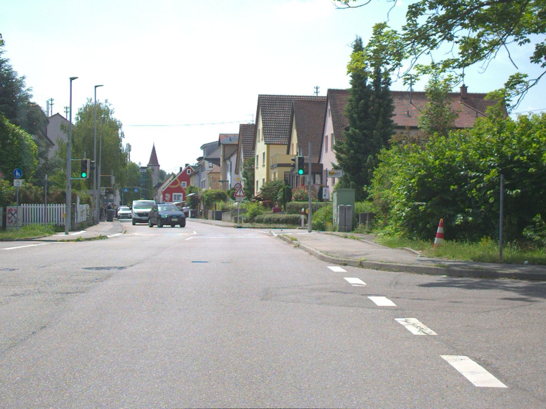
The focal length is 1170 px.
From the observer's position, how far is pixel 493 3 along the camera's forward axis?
23.9 meters

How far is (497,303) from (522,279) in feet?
12.6

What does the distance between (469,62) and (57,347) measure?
1549 centimetres

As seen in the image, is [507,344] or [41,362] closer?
[41,362]

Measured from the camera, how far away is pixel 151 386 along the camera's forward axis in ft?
29.4

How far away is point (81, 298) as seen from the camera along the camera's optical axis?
1572 centimetres

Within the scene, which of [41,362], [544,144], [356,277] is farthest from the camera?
[544,144]

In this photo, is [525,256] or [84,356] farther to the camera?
[525,256]

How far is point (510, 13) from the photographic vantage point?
23514mm

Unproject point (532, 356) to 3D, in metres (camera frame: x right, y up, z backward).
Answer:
(2.43, -1.42, -11.02)

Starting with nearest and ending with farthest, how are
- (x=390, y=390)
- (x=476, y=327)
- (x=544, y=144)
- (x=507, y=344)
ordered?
(x=390, y=390)
(x=507, y=344)
(x=476, y=327)
(x=544, y=144)

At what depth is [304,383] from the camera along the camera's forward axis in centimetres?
919

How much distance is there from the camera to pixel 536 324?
532 inches

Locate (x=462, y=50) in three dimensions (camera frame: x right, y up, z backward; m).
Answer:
(3.86, 3.12, -23.86)

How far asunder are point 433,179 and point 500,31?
5510 millimetres

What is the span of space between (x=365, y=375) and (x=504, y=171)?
19.1 metres

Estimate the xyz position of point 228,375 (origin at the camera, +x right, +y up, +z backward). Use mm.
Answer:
(-359, -1379, -9460)

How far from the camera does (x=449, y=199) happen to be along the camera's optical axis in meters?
29.3

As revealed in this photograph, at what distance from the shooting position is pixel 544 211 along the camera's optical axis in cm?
2858

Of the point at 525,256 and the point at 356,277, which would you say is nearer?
the point at 356,277

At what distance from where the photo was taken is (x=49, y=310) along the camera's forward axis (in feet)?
46.5

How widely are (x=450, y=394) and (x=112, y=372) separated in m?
2.74

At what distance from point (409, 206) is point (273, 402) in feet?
77.5
